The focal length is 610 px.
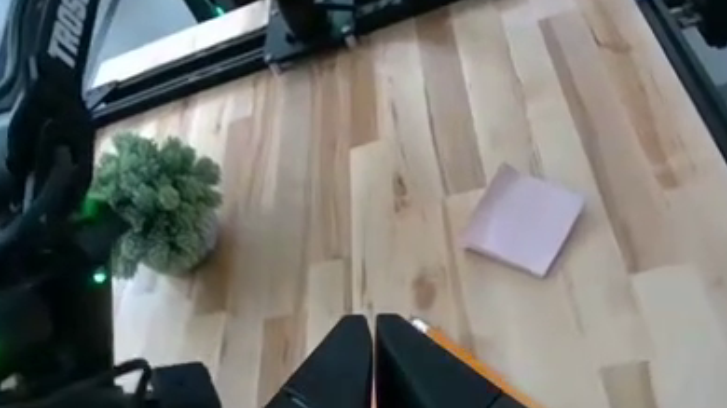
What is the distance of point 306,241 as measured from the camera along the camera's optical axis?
59.9cm

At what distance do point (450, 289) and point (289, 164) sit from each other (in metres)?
0.259

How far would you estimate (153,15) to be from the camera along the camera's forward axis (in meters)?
3.210

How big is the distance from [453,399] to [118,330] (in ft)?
2.019

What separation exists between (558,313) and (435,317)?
0.095m

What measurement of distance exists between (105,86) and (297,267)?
0.536m

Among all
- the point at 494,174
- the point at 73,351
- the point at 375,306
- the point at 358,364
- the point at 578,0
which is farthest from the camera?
the point at 578,0

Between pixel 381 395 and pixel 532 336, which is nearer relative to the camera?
pixel 381 395

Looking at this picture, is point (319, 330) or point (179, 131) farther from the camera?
point (179, 131)

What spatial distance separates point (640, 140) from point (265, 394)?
15.29 inches

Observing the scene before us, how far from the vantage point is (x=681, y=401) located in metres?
0.396

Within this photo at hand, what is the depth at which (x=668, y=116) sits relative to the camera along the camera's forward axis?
0.541m

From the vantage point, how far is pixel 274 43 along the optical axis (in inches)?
31.76

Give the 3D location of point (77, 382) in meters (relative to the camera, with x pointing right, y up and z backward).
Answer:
(-0.137, -0.085, -0.275)

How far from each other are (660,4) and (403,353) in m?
0.653

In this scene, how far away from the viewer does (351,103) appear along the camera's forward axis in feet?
2.330

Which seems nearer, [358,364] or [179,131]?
[358,364]

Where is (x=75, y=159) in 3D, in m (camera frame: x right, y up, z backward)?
(-0.143, 0.022, -0.293)

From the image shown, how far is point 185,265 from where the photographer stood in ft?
1.912

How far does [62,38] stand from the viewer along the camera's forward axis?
0.312 metres

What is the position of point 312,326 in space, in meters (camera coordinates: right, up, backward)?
(-0.046, -0.110, -0.532)

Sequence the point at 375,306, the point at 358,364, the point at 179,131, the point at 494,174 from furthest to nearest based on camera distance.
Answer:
1. the point at 179,131
2. the point at 494,174
3. the point at 375,306
4. the point at 358,364

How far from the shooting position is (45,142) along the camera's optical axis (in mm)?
283
